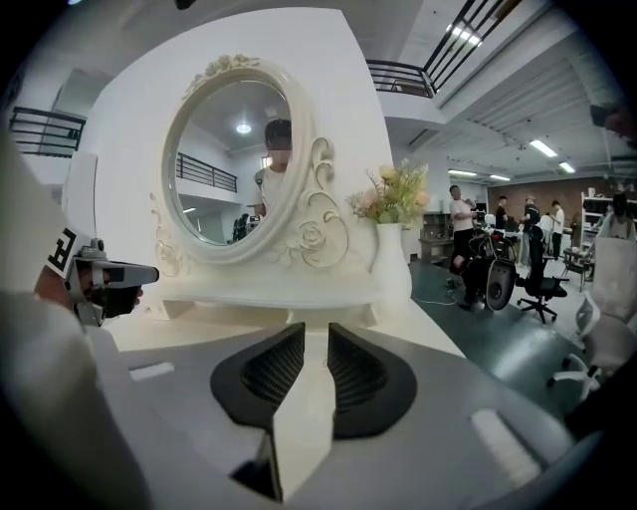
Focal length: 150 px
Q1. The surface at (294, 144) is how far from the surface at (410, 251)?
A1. 3813 mm

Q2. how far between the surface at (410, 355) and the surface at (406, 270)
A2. 289 mm

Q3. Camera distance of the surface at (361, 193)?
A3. 343 mm

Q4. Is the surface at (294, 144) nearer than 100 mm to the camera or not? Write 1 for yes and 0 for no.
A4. 0

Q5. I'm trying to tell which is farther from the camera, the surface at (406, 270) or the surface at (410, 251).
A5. the surface at (410, 251)

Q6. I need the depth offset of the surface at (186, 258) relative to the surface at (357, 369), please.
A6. 321 mm

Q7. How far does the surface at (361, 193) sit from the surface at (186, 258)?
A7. 550 mm

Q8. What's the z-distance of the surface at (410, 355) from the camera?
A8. 61 mm

